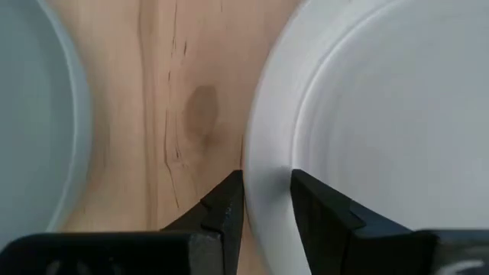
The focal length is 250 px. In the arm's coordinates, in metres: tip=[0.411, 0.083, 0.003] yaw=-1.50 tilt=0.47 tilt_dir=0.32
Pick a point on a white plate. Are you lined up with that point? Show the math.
White plate: at (370, 111)
Where the gripper would land: (273, 179)
Offset right in the picture ≈ 0.044 m
Offset up in the picture ≈ 0.031 m
Picture right, in the arm's axes = (cos(yaw), sin(yaw)) = (cos(-1.50), sin(-1.50)) = (0.071, -0.997)
Picture up, in the arm's axes = (-sin(yaw), cos(yaw)) = (0.997, 0.071)
Move = offset right × picture right + offset up × picture up = 0.044 × (0.071, -0.997) + 0.031 × (0.997, 0.071) = (0.034, -0.042) m
New position = tip + move = (0.411, 0.083) + (0.034, -0.042) = (0.445, 0.041) m
Distance to move = √(0.034² + (-0.042)²) = 0.054 m
Lined up (within 0.02 m)? 0.054 ≥ 0.02, so no
